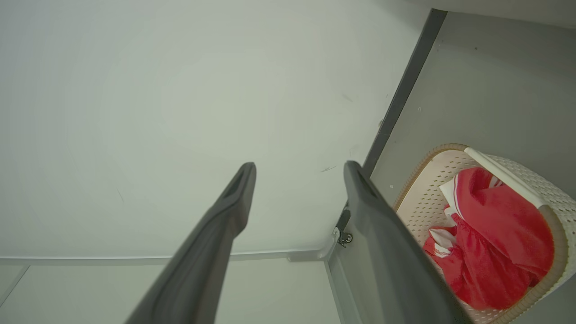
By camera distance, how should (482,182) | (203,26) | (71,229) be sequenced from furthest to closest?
(71,229) > (203,26) > (482,182)

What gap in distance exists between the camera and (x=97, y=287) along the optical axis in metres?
0.801

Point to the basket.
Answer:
[553,198]

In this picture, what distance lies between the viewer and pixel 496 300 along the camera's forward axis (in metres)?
0.327

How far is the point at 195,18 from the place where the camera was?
43.2 cm

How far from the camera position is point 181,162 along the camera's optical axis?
640 mm

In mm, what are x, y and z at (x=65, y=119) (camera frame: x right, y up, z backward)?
(-542, 100, -512)

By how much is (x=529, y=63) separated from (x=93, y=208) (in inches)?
44.98

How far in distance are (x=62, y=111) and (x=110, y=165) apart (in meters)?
0.174

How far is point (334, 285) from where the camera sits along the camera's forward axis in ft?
3.019

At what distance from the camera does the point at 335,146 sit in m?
0.706

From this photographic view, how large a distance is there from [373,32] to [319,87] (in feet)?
0.563

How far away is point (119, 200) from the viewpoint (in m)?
0.687

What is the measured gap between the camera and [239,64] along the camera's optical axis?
1.646ft

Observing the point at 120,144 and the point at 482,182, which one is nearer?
the point at 482,182

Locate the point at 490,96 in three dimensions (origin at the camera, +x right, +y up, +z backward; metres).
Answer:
(0.396, 0.123, -0.416)

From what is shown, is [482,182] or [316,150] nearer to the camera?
[482,182]

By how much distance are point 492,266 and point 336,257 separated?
0.760 metres
